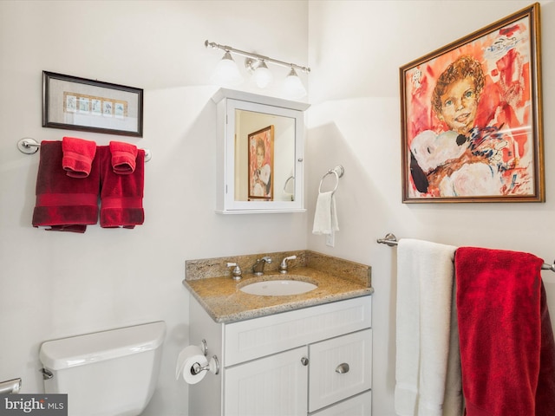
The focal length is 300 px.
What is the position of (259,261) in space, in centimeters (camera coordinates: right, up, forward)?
(-10, -31, 175)

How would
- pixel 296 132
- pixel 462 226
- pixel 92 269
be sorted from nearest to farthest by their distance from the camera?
pixel 462 226
pixel 92 269
pixel 296 132

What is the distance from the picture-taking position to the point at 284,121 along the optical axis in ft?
5.59

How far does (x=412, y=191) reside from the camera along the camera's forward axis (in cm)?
130

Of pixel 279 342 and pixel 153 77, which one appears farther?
pixel 153 77

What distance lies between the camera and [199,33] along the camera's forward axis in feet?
5.32

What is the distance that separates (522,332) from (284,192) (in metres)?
1.18

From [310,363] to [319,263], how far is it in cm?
65

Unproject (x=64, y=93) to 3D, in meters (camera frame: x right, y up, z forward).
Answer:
(-0.94, 0.50, 1.31)

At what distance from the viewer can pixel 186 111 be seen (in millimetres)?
1580

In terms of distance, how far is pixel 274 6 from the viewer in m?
1.85

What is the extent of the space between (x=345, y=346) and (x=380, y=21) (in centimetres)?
158

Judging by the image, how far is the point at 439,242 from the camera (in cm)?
121

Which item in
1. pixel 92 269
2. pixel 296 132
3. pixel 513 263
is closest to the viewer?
pixel 513 263

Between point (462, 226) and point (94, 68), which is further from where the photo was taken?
point (94, 68)

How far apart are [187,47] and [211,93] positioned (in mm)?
256

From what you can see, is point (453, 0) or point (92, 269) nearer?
point (453, 0)

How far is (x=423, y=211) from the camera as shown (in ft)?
4.18

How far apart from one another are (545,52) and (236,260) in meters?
1.54

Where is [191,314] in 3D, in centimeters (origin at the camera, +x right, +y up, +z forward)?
(-45, -56, 156)

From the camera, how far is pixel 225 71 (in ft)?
5.19

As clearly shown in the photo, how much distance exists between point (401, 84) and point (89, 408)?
186 cm

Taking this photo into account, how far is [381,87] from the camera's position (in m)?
1.45
